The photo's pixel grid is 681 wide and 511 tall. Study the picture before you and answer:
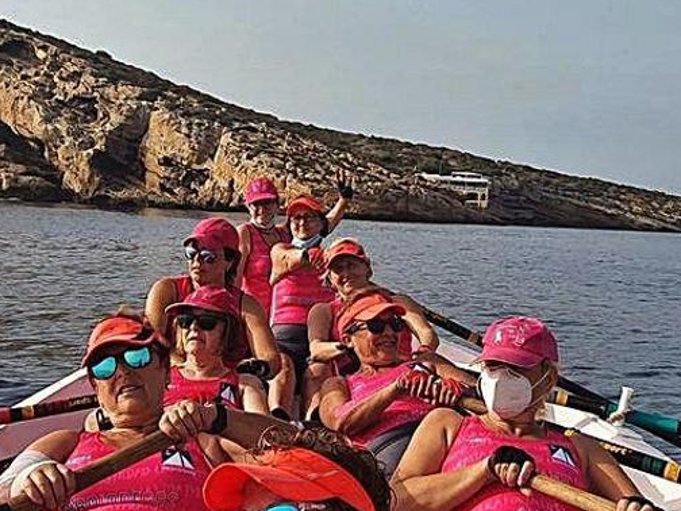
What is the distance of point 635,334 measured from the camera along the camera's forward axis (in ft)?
69.9

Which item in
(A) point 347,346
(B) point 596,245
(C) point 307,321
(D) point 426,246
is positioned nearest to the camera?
(A) point 347,346

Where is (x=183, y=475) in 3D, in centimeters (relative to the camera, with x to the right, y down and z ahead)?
(-60, 84, 366)

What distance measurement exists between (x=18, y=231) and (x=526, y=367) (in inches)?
1709

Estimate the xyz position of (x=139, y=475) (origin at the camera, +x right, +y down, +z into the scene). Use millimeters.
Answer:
(-747, 823, 3595)

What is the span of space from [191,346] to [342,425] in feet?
3.43

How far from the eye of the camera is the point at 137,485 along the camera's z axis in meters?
3.56

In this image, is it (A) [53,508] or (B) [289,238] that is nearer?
(A) [53,508]

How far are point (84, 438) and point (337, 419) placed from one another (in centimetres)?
179

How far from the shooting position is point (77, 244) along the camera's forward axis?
3905 cm

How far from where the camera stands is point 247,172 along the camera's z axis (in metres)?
80.2

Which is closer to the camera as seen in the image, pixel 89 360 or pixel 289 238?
pixel 89 360

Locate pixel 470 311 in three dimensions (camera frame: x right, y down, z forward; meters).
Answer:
(3.30, 1.42, 23.99)

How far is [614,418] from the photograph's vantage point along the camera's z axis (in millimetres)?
6711

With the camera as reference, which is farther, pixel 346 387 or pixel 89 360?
pixel 346 387

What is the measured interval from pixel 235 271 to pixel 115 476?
9.86 feet

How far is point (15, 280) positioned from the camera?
24911 mm

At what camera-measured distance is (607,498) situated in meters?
3.94

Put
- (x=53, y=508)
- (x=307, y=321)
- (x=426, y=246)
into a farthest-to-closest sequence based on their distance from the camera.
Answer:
1. (x=426, y=246)
2. (x=307, y=321)
3. (x=53, y=508)

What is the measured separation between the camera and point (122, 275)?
2820 centimetres

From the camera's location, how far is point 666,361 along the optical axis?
17.5 metres

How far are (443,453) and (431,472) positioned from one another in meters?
0.10

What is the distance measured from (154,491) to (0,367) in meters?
10.5
